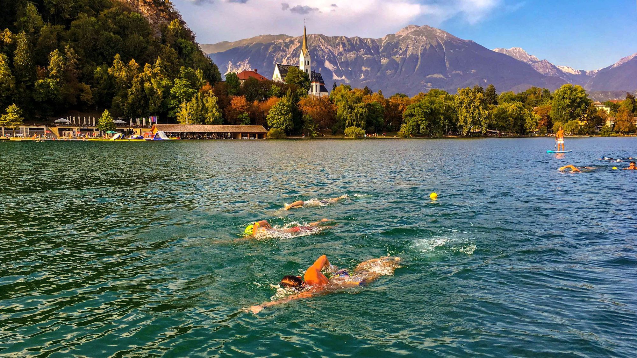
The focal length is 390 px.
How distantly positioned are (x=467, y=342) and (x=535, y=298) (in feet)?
10.1

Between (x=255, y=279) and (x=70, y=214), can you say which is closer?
(x=255, y=279)

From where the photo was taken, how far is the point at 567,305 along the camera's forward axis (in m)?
9.23

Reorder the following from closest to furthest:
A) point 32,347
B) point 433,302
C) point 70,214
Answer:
point 32,347
point 433,302
point 70,214

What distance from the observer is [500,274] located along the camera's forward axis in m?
11.2

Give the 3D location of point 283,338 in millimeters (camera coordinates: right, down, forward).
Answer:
(-696, 3219, 7887)

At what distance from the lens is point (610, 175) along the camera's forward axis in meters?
33.3

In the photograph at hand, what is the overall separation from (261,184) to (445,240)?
1689 centimetres

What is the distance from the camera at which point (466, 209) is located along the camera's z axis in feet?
65.4

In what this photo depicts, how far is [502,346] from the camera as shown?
7.53m

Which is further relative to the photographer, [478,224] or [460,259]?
[478,224]

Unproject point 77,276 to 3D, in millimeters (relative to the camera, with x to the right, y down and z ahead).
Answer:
(-6708, 2704, 10906)

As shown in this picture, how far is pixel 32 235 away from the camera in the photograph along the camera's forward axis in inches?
576

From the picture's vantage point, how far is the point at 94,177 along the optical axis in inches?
1213

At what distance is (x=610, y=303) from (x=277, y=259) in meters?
8.90

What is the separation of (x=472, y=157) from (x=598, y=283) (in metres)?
46.5

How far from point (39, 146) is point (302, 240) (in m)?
68.9

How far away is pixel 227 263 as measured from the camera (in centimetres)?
1225

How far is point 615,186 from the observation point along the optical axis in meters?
27.6

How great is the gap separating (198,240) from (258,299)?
18.7 feet

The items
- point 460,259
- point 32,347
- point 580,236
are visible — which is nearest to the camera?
point 32,347

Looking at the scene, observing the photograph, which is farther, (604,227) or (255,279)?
(604,227)

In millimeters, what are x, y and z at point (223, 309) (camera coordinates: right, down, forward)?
(-2205, 3046, 9117)
